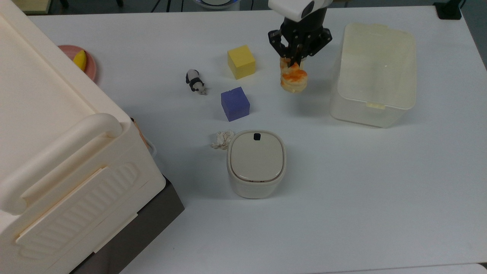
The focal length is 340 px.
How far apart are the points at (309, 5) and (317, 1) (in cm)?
2.1
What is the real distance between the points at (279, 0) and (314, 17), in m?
0.089
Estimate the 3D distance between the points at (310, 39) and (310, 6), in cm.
11.5
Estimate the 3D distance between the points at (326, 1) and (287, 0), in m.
0.078
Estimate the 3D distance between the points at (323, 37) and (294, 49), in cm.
6.4
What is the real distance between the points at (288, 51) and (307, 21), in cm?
10.5
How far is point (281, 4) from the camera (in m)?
0.557
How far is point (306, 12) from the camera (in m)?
0.567
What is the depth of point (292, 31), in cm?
66.6
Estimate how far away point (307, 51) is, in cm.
72.1
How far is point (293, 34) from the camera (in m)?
0.670
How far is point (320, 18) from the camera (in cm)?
62.1
